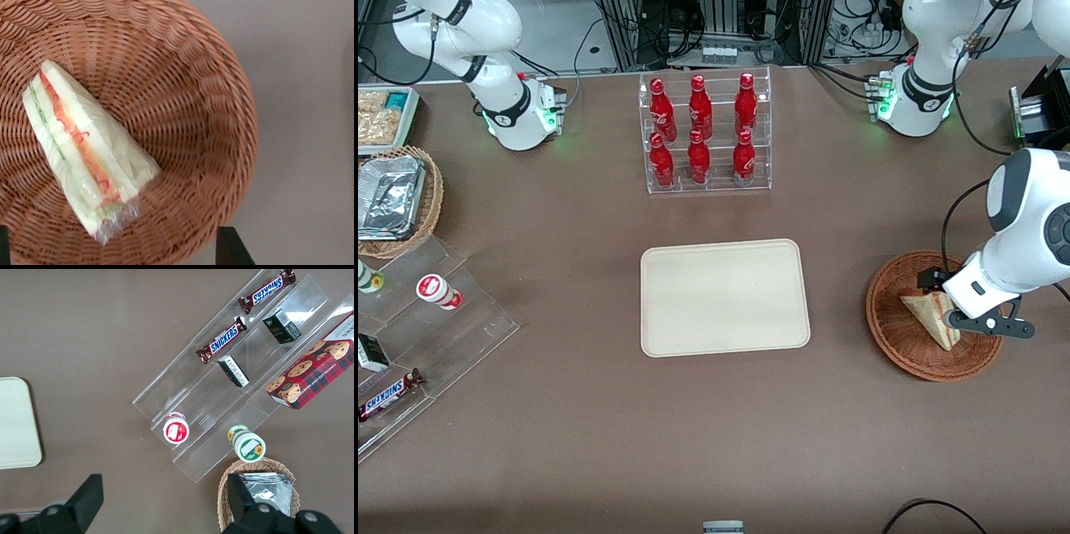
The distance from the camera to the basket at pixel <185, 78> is 34 cm.
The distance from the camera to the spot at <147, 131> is 35 cm.
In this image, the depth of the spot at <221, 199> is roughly 34 cm.
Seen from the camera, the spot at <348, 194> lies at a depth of 41 cm.
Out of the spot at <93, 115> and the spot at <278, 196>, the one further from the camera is the spot at <278, 196>.
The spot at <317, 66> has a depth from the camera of 36 cm.
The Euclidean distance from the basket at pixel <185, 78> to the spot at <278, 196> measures 17 cm.
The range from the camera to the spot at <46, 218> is 37 cm.
